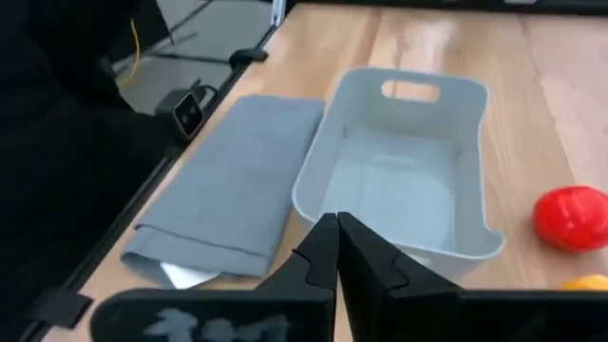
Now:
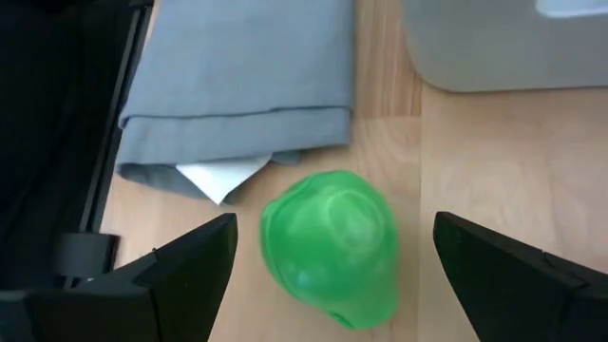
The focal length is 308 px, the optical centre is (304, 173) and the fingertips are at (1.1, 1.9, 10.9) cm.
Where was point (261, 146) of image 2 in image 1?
[216, 266]
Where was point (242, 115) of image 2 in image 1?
[214, 245]
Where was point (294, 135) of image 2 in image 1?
[237, 265]
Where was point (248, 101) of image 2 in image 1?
[219, 238]
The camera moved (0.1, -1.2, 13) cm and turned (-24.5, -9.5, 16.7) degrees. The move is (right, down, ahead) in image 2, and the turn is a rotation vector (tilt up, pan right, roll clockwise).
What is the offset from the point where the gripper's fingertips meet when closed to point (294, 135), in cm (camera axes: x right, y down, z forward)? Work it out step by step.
In image 1: (237, 265)
Lens distortion: small
Corrected for the turn = (237, 265) rotated by (24.5, 9.5, -16.7) degrees = (300, 139)
Parallax in x = 300 - 294 = 6 px, too small to triangulate
Estimated depth ≈ 14.6 cm
Right of the camera = (x - centre x) · depth / focal length = (294 - 304) · 14.6 / 308 = -0.5 cm
Down from the camera = (y - centre y) · depth / focal length = (135 - 173) · 14.6 / 308 = -1.8 cm
From the fingertips = (right, down, depth) - fingertips = (-0.5, -1.8, 14.6) - (1.1, 1.9, 10.9) = (-1.6, -3.7, 3.7) cm
Between the fingers? no
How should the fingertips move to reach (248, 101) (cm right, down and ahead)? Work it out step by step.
In image 1: (219, 238)
Lens distortion: small
Corrected for the turn = (219, 238) rotated by (24.5, 9.5, -16.7) degrees = (275, 120)
Parallax in x = 275 - 248 = 27 px
Pixels from centre = 275 - 304 = -29 px
Depth = (focal length · move right - pixels from centre · move ahead) / parallax = (308 · 0.1 - (-29) · 13) / 27 = (30.8 - (-377)) / 27 = 407.8 / 27 = 15.1 cm
Right of the camera = (x - centre x) · depth / focal length = (248 - 304) · 15.1 / 308 = -2.7 cm
Down from the camera = (y - centre y) · depth / focal length = (101 - 173) · 15.1 / 308 = -3.5 cm
From the fingertips = (right, down, depth) - fingertips = (-2.7, -3.5, 15.1) - (1.1, 1.9, 10.9) = (-3.8, -5.4, 4.2) cm
Between the fingers? no
